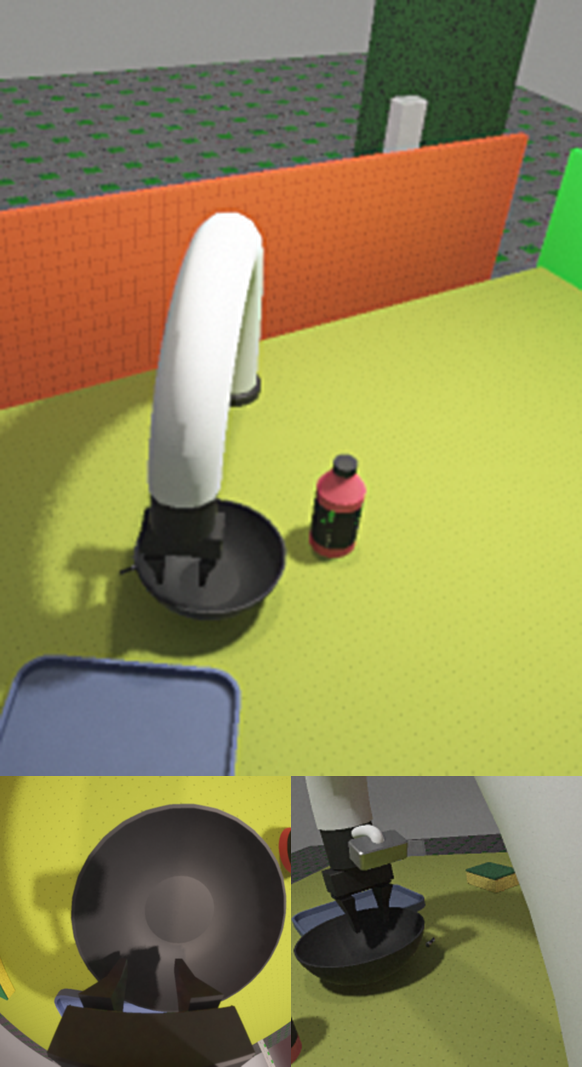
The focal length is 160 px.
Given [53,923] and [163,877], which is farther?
[53,923]

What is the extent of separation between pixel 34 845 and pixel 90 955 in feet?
0.466

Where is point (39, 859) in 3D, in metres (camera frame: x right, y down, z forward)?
(-0.122, -0.070, 0.146)

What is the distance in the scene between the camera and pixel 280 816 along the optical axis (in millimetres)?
112

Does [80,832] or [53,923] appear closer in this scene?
[80,832]

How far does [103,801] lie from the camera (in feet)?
0.406

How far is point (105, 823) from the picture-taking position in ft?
0.435

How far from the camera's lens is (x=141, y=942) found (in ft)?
0.548

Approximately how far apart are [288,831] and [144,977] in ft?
0.766

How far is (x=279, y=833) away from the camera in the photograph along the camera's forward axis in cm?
12.1

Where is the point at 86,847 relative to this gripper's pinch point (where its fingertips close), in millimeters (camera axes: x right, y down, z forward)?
(-64, -111, 7)

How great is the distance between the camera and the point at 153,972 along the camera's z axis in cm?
16.4

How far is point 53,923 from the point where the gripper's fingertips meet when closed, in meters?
0.127

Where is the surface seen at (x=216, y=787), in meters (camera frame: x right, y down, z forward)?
(0.071, -0.138, 0.111)

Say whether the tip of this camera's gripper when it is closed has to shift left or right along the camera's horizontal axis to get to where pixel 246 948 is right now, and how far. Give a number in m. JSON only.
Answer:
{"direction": "right", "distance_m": 0.098}

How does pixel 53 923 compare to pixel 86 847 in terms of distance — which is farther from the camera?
pixel 53 923

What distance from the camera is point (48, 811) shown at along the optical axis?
0.125 m

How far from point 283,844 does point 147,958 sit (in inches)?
8.06

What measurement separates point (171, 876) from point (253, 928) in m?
0.097

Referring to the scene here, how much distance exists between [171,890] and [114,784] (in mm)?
126

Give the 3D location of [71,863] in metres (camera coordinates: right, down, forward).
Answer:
(-0.078, -0.060, 0.148)

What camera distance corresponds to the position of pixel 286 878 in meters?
0.139

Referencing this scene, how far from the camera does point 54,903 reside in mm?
164

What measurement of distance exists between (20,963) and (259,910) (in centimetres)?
33.2
